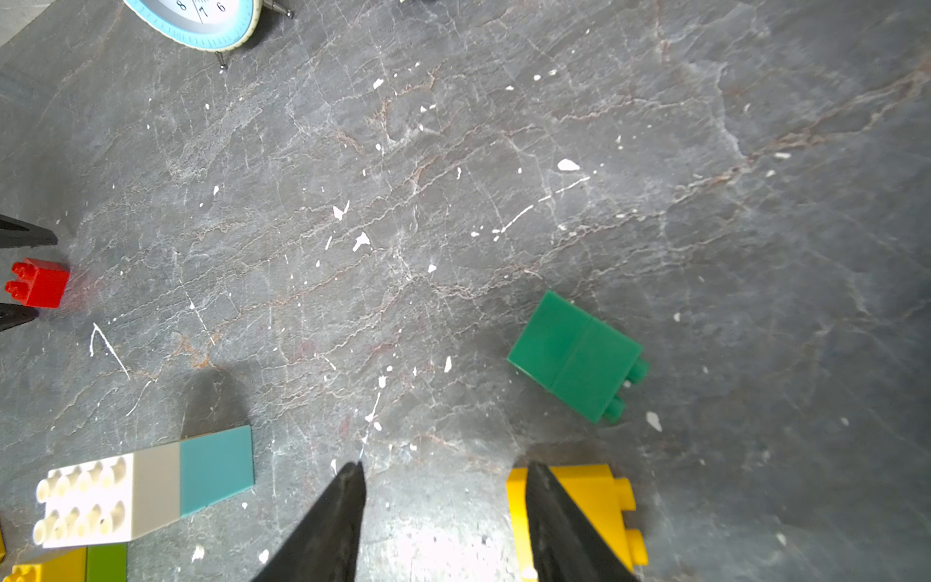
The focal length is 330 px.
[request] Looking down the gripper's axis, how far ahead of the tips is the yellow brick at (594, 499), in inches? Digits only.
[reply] 0.4
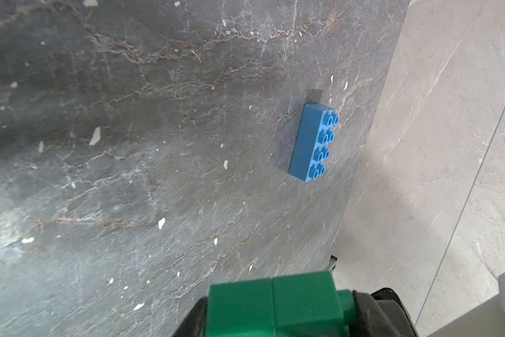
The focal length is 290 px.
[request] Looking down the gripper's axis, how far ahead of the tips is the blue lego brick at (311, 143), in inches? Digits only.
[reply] 6.6
